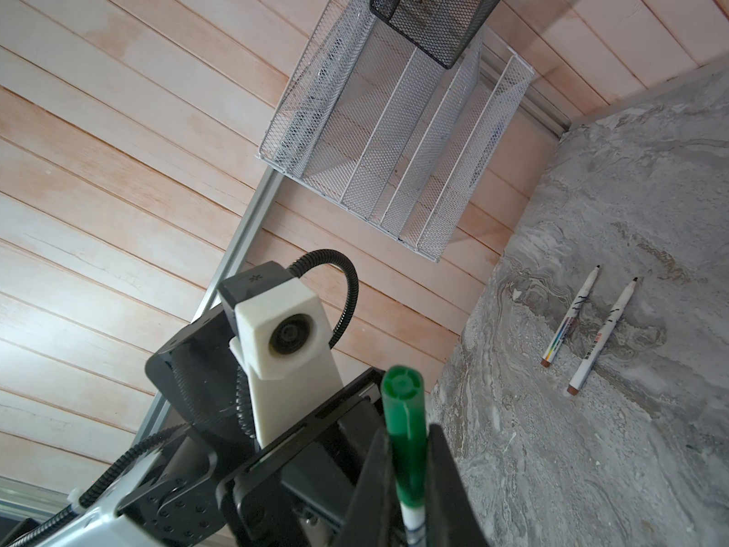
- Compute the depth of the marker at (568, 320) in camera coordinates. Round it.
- 37 cm
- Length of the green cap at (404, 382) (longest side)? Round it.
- 4 cm
